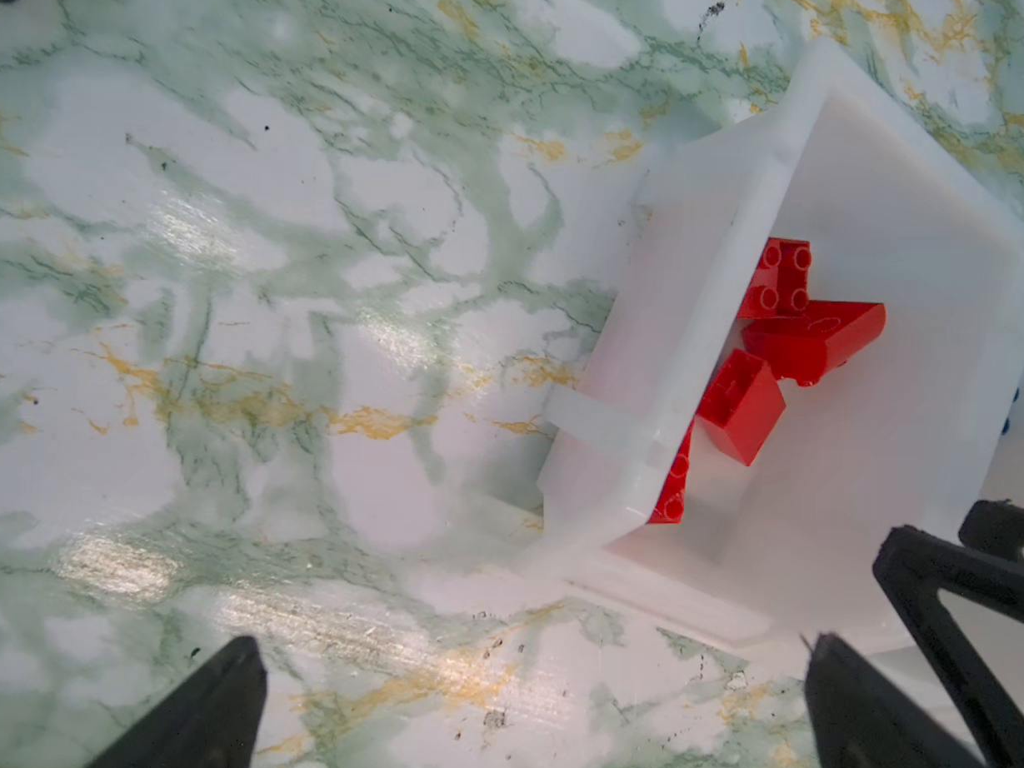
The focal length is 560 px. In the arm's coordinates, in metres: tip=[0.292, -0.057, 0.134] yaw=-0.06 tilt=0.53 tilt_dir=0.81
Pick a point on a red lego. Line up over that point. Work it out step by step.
Red lego: pixel (811, 343)
Where the gripper would land: (407, 468)
Error right in the picture ≈ 0.148 m
Error up in the picture ≈ 0.043 m
Picture right, in the arm's axes = (cos(yaw), sin(yaw)) = (cos(-0.06), sin(-0.06)) = (0.998, -0.060)
Picture up, in the arm's axes = (-sin(yaw), cos(yaw)) = (0.060, 0.998)
Move = error right × picture right + error up × picture up = 0.148 × (0.998, -0.060) + 0.043 × (0.060, 0.998) = (0.150, 0.034) m
Target = tip + move = (0.292, -0.057) + (0.150, 0.034) = (0.442, -0.023) m
Length of the move = √(0.150² + 0.034²) = 0.154 m
Lined up to begin with (within 0.02 m)? 0.154 ≥ 0.02, so no
